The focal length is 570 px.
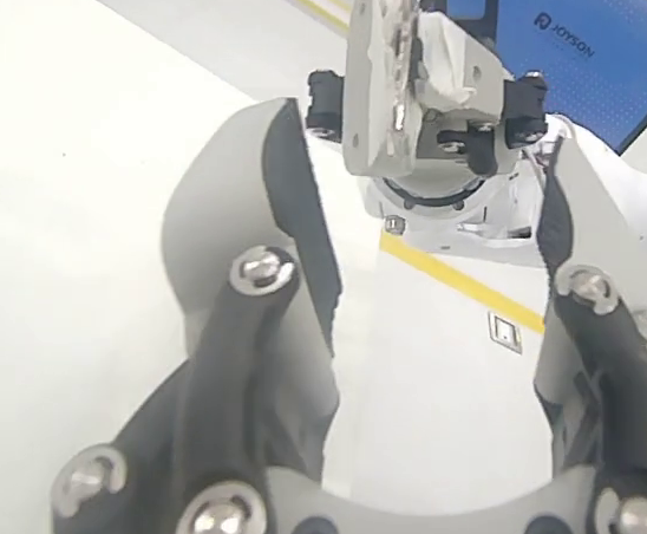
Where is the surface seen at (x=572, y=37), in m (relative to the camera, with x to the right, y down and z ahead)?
(1.327, -1.227, 2.732)

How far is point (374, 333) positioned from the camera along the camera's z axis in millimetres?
1488

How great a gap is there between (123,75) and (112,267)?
232mm

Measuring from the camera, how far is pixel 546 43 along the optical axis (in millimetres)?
2789

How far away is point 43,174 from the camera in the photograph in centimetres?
42.5

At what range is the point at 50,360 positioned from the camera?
1.137 feet

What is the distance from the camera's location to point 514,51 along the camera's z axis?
9.368ft

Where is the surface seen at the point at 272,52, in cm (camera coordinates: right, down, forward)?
(-22.0, -86.0, 226.0)

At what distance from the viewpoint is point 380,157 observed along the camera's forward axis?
14.1cm

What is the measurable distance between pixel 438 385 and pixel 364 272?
0.995 meters

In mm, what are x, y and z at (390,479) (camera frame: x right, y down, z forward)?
(139, 426, 1229)

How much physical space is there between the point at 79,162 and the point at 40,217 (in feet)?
0.215

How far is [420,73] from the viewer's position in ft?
0.439

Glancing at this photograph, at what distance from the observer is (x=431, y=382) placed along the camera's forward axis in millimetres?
1468

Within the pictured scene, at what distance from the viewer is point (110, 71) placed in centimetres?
54.1
